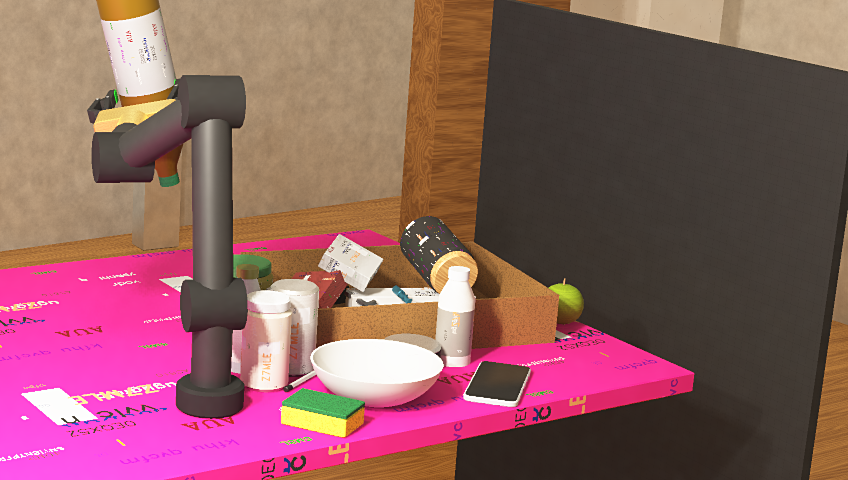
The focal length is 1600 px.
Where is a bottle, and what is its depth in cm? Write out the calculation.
Pixel: (456, 318)
Endpoints: (451, 366), (459, 266)
Size in pixels = √((459 - 451)² + (366 - 266)²) = 100 px
Physical size ≈ 14.4 cm
Depth = focal length · physical size / size in pixels = 1600 · 14.4 / 100 = 230.4 cm
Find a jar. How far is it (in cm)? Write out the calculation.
Pixel: (266, 342)
Endpoints: (263, 391), (268, 291)
Size in pixels = √((268 - 263)² + (391 - 291)²) = 100 px
Physical size ≈ 13.2 cm
Depth = focal length · physical size / size in pixels = 1600 · 13.2 / 100 = 211.2 cm
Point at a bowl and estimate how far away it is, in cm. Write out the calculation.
Pixel: (376, 368)
Endpoints: (315, 373), (440, 373)
Size in pixels = 440 - 315 = 125 px
Physical size ≈ 17.3 cm
Depth = focal length · physical size / size in pixels = 1600 · 17.3 / 125 = 221.4 cm
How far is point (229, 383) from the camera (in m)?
2.04
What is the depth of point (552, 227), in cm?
294.9
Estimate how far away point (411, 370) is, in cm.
217.5
